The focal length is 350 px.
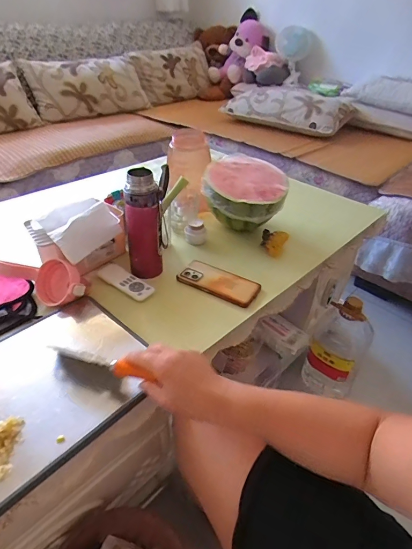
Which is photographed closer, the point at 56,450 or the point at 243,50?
the point at 56,450

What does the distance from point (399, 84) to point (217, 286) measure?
1779mm

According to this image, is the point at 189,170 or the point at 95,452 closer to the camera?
the point at 95,452

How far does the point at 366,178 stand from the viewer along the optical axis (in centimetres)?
201.5

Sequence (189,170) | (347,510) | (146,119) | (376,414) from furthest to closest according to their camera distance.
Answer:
(146,119)
(189,170)
(347,510)
(376,414)

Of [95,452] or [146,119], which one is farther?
[146,119]

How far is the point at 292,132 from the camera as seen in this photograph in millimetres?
1805

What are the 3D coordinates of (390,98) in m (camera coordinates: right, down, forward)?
(0.932, -0.888, 1.769)

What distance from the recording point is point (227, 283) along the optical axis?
0.704 meters

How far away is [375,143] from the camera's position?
180.3 centimetres

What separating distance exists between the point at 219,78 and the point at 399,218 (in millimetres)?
1651

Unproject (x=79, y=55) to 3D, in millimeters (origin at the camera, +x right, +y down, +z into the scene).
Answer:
(-722, -1252, 1999)

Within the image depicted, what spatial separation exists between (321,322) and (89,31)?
2097mm

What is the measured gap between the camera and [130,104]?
2032mm

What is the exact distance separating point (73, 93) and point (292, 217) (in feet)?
4.694

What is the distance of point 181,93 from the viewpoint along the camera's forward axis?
2.212 meters

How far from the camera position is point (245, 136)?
2.061 m

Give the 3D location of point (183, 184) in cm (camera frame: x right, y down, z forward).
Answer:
(-4.7, -19.2, 74.3)

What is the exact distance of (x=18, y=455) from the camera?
42.0 cm

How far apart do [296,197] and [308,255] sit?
28.7 cm

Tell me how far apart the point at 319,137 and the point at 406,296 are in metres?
0.893

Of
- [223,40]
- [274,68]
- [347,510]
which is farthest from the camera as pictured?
[223,40]

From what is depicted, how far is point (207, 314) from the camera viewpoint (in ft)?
2.133
